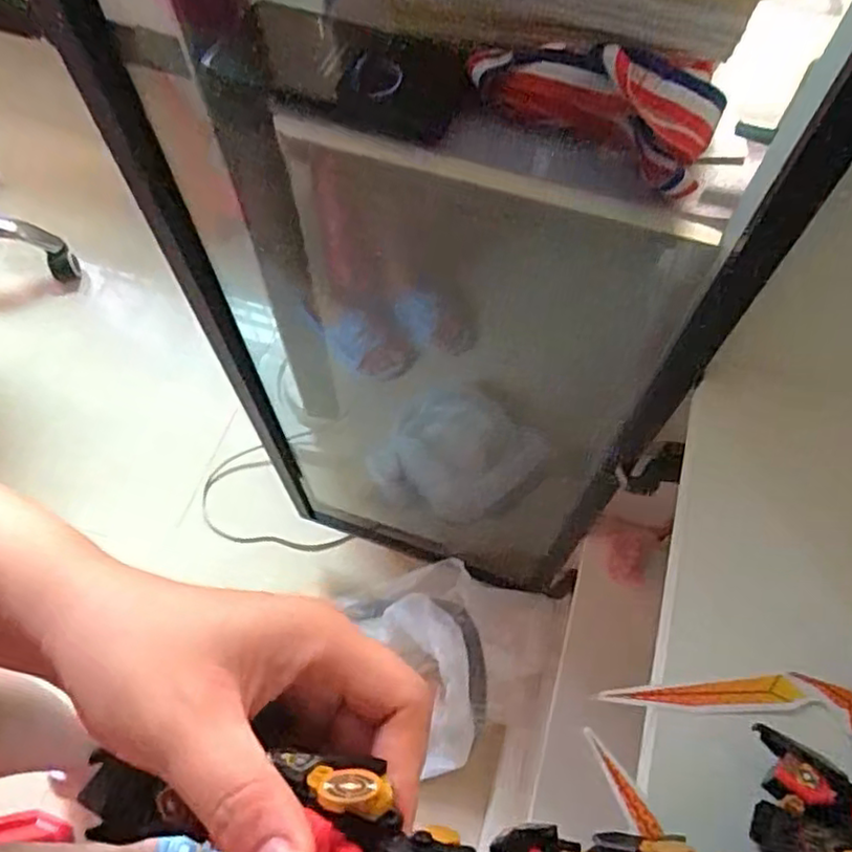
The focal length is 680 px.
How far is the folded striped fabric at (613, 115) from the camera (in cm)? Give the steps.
Edges: (468, 57), (713, 140)
Physical span ≈ 14.5 cm
Span in pixels = √((713 - 468)² + (140 - 57)²) = 259 px
Distance = focal length · physical span / span in pixels = 680 · 14.5 / 259 = 38.1 cm
